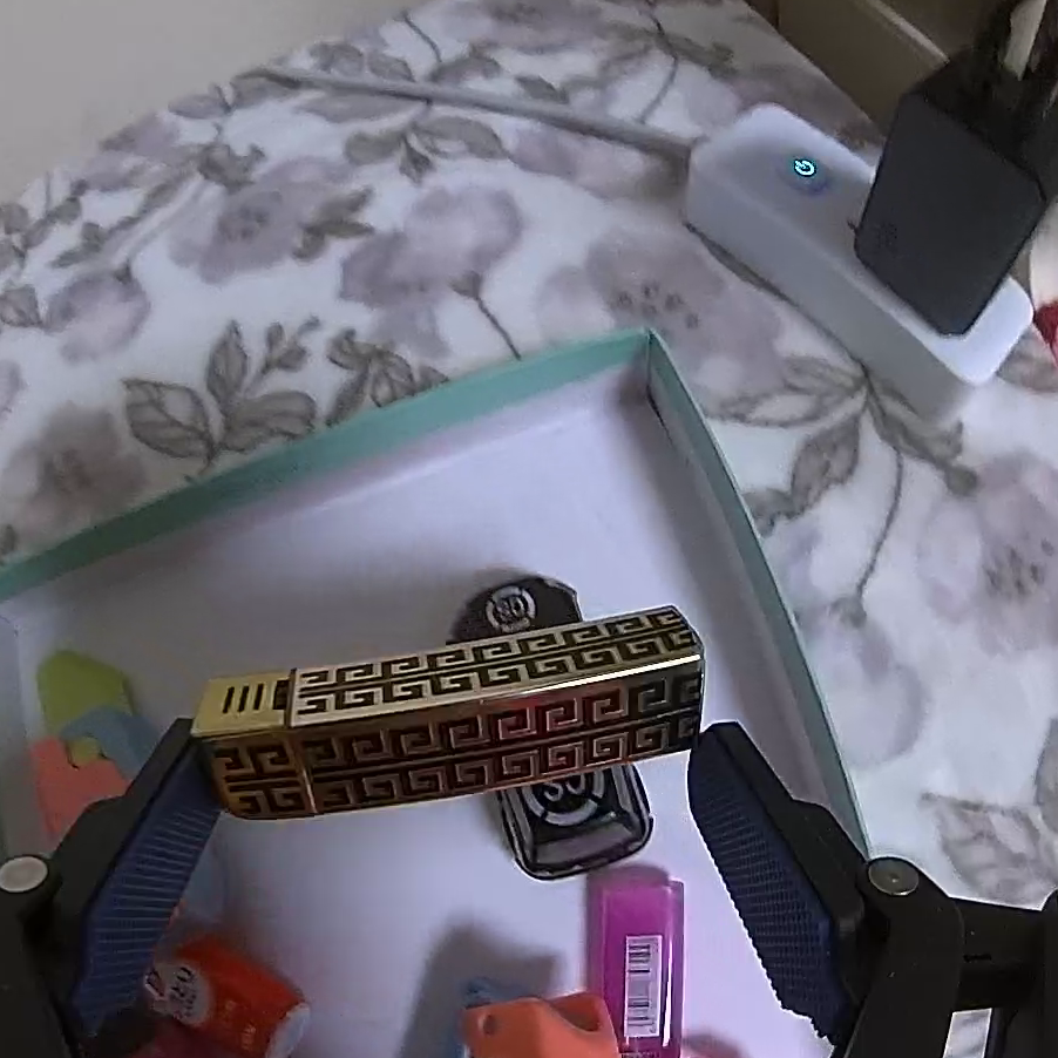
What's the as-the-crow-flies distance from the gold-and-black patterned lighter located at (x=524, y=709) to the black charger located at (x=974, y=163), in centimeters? ~14.7 cm
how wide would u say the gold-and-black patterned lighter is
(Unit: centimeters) ~2.4 cm
